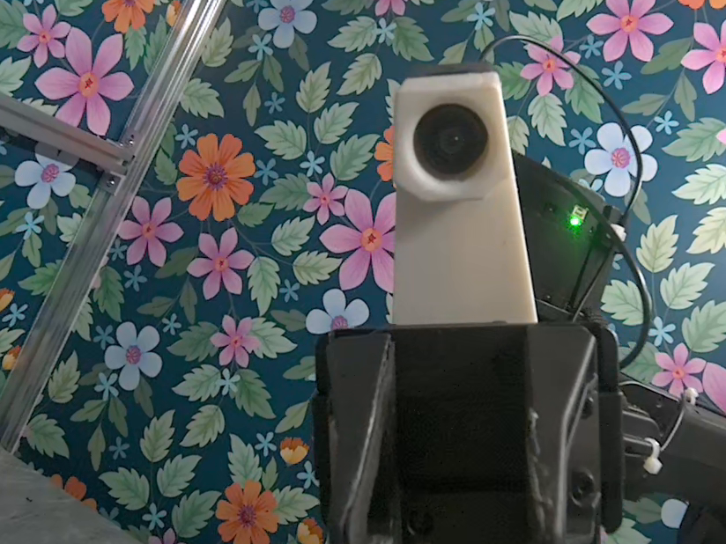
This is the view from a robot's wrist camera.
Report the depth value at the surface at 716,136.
27.0 inches
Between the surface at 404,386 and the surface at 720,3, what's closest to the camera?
the surface at 404,386
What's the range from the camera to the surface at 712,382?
26.3 inches
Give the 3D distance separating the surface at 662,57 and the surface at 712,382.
15.2 inches
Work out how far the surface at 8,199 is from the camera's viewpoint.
30.3 inches
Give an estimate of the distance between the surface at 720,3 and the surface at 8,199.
35.6 inches
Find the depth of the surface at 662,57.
28.0 inches
